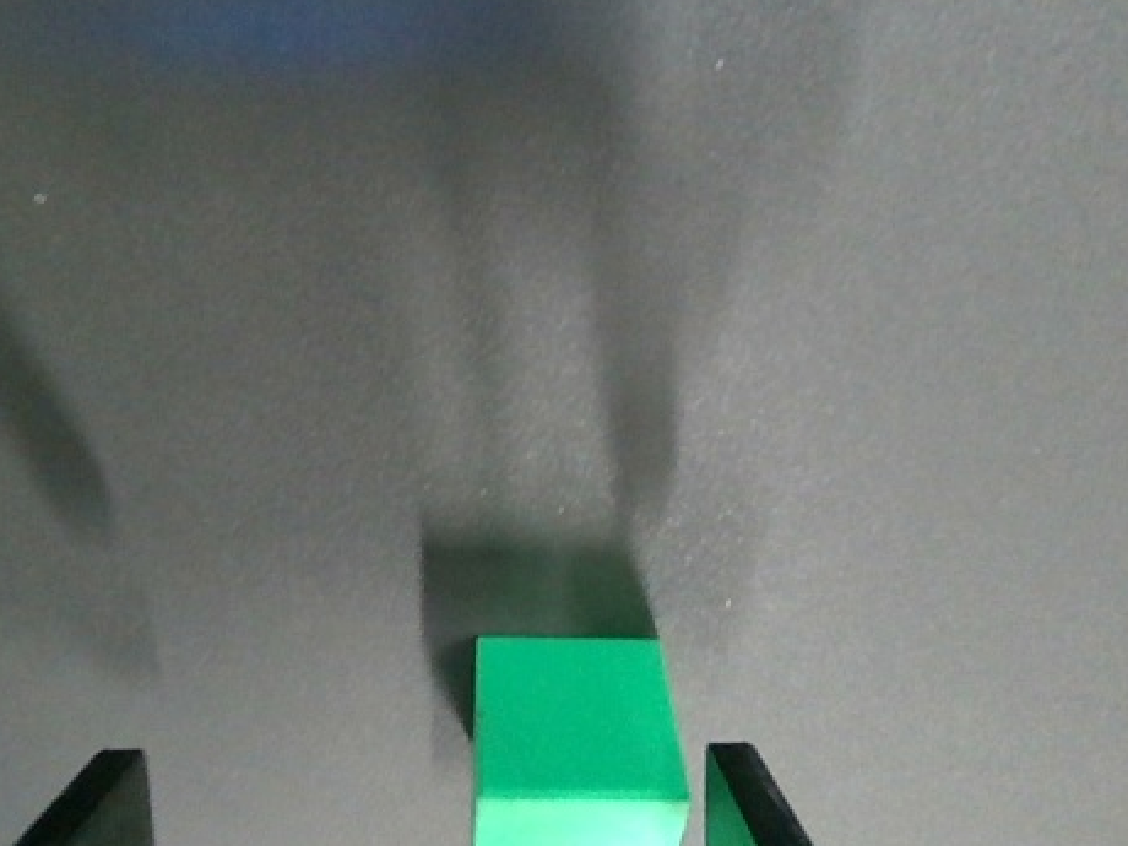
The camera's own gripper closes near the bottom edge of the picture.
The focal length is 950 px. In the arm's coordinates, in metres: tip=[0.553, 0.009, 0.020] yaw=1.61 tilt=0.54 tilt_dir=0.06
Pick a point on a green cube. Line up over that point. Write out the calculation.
Green cube: pixel (584, 795)
Spot straight below the gripper: (434, 694)
Gap right in the image ~ 0.026 m
Gap up in the image ~ 0.015 m (as if seen from straight overhead; perspective puts the point's pixel below the landing spot)
Image right, in the arm's axes = (cos(yaw), sin(yaw)) = (cos(1.61), sin(1.61)) = (-0.039, 0.999)
Image up, in the arm's axes = (-sin(yaw), cos(yaw)) = (-0.999, -0.039)
Move = gap right * image right + gap up * image up = 0.026 * (-0.039, 0.999) + 0.015 * (-0.999, -0.039) = (-0.016, 0.025) m
Target = tip + move = (0.553, 0.009) + (-0.016, 0.025) = (0.537, 0.034) m
Length of the move = sqrt((-0.016)**2 + 0.025**2) = 0.030 m
Lined up to begin with (within 0.02 m)? 0.030 >= 0.02, so no
